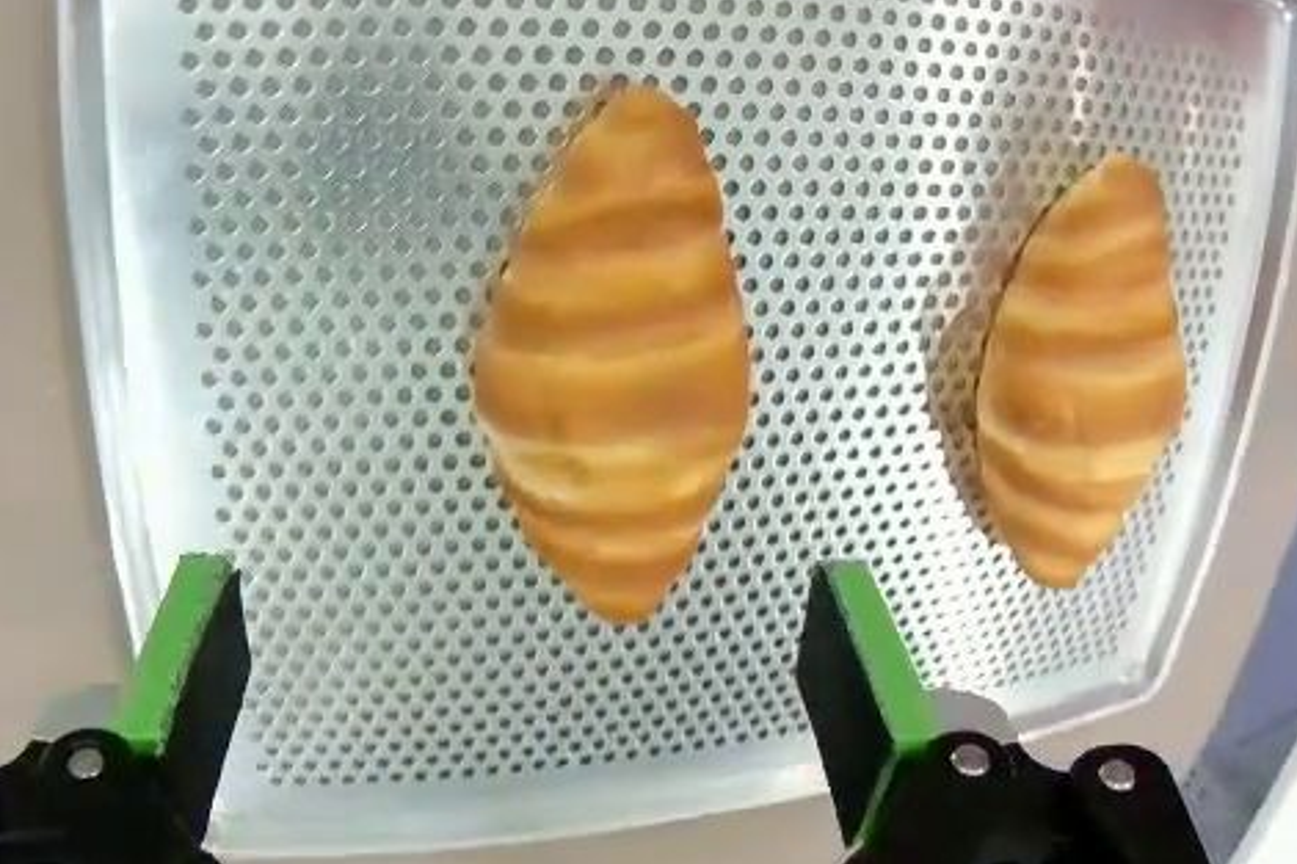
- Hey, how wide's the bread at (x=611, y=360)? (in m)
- Just about 0.068 m.
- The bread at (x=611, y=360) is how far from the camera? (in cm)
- Roughly 23.0 cm from the viewpoint.
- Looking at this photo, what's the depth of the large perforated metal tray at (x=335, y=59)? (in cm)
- Roughly 24.1 cm.
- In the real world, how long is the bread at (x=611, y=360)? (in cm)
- Maybe 11.3 cm.
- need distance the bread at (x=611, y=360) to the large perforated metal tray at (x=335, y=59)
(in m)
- That's roughly 0.100 m.
